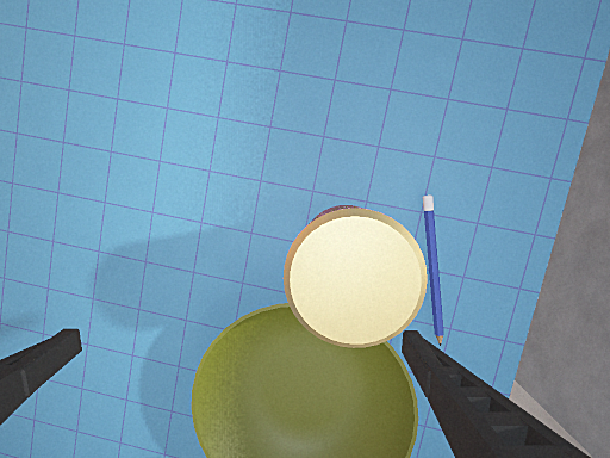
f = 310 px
**Question:** Does the camera see the pencil located at (433,266) from a shorter distance than the can located at (354,277)?
**Answer:** No

**Question:** Say the depth of the point at (305,150). (in cm)
**Answer:** Approximately 25.9 centimeters

**Question:** Which is the more faraway one, the point at (609,268) or the point at (148,344)?
**Answer:** The point at (609,268)

**Question:** How far away from the viewer does the bowl located at (300,394) sit? (in cm)
**Answer:** Approximately 27.6 centimeters

**Question:** I'm wondering how far the can located at (354,277) is from the pencil located at (433,266). (in cm)
**Answer:** Approximately 12.6 centimeters

**Question:** Estimate the camera's range to the point at (541,84). (in cm)
**Answer:** Approximately 23.9 centimeters

**Question:** need distance the point at (541,84) to the bowl located at (300,394)
(in cm)
**Answer:** Approximately 32.4 centimeters

**Question:** I need to know: is the point at (237,363) over 40 centimeters from the camera?
**Answer:** No

